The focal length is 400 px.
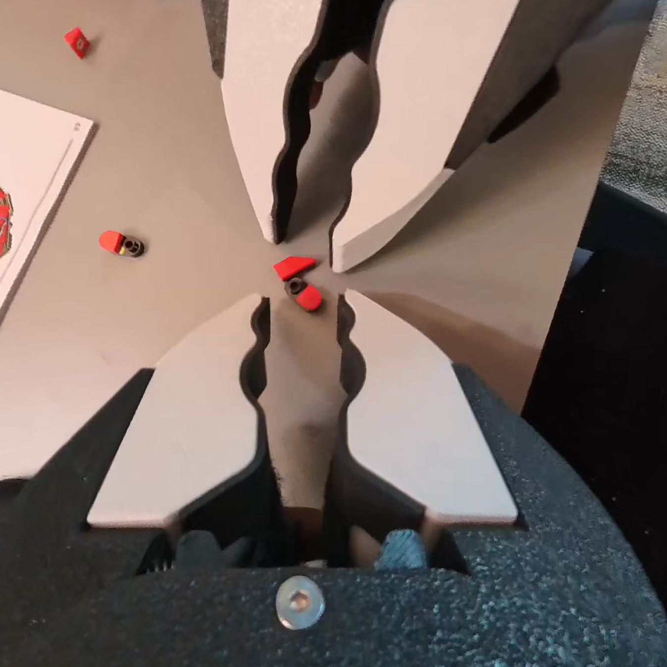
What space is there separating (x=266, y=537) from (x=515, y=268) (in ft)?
0.434

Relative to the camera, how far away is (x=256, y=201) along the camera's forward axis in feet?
0.442

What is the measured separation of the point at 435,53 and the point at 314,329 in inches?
3.60

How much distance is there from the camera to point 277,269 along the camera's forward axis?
150 millimetres

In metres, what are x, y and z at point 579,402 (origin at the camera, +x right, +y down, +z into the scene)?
(0.099, 0.027, 0.172)

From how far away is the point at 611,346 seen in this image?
7.28 inches

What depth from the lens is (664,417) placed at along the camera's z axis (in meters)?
0.167

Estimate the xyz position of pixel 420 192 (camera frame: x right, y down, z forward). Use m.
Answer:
(0.024, -0.039, 0.113)

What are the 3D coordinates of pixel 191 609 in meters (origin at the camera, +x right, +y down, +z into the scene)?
(-0.018, 0.034, 0.049)

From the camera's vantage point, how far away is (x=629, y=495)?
0.157m

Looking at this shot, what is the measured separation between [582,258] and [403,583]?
27.4 centimetres

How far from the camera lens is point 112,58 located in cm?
16.7

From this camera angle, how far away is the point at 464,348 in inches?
5.92

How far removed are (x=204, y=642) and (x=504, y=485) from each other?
2.01 inches

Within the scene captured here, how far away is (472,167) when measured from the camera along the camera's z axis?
16.0cm

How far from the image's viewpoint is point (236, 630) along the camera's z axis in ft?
0.156
